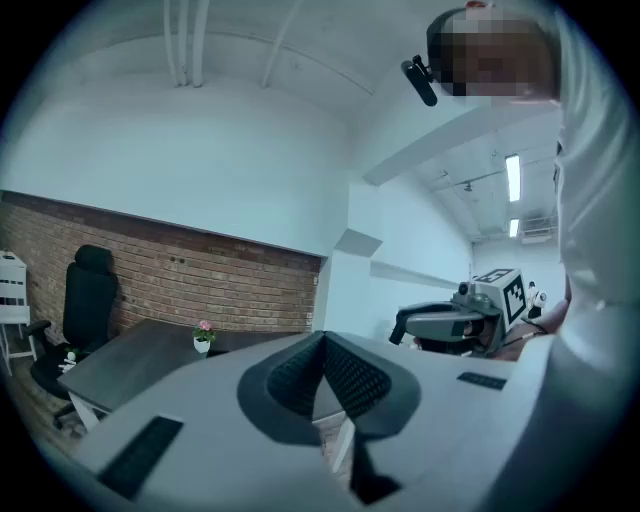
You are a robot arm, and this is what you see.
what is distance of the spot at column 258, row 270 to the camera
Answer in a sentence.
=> The picture puts the spot at column 258, row 270 at a depth of 3.6 feet.
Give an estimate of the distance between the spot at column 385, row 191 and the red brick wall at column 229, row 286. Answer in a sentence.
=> Measured point to point, the spot at column 385, row 191 and the red brick wall at column 229, row 286 are 6.4 feet apart.
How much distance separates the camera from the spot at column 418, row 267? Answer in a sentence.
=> The spot at column 418, row 267 sits 6.3 feet from the camera.
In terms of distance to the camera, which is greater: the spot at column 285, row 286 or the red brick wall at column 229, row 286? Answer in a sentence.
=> Given the spot at column 285, row 286 and the red brick wall at column 229, row 286, the farther one from the lens is the spot at column 285, row 286.
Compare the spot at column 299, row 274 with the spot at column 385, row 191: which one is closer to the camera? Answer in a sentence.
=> Weighing the spot at column 299, row 274 against the spot at column 385, row 191 for camera distance, the nearer is the spot at column 299, row 274.
